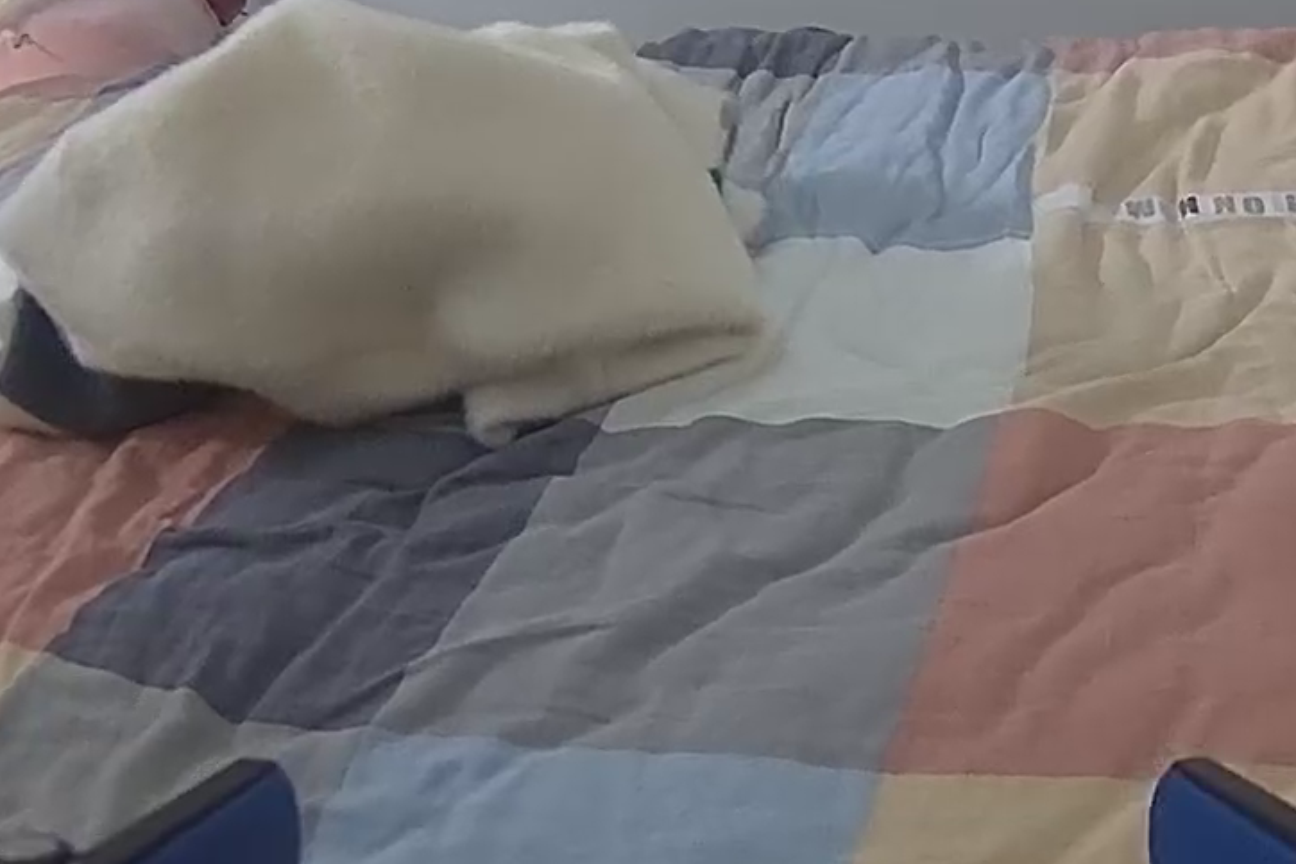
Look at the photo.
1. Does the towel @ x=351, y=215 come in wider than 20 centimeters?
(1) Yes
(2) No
2
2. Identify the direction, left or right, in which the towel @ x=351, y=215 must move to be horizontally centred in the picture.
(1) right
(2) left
1
